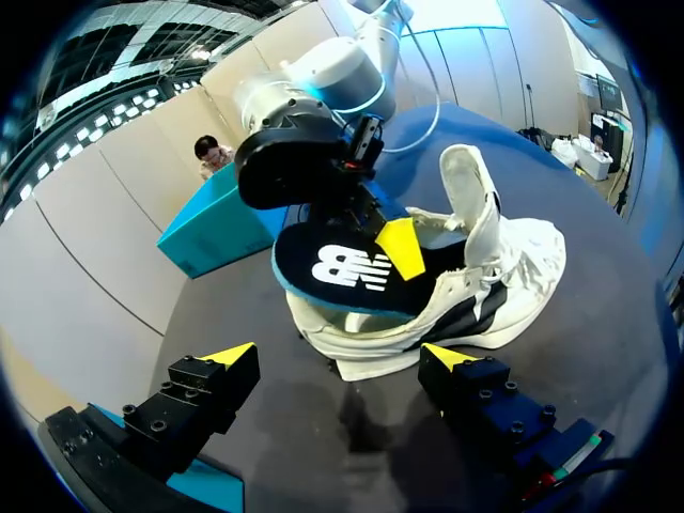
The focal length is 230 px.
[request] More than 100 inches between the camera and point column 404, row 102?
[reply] No.
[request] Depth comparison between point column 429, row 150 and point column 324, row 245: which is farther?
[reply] Point column 429, row 150.
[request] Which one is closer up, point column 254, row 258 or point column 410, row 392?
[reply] Point column 410, row 392.
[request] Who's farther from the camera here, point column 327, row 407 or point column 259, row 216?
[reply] Point column 259, row 216.
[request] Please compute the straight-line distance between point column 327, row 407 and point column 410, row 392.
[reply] 3.4 inches.
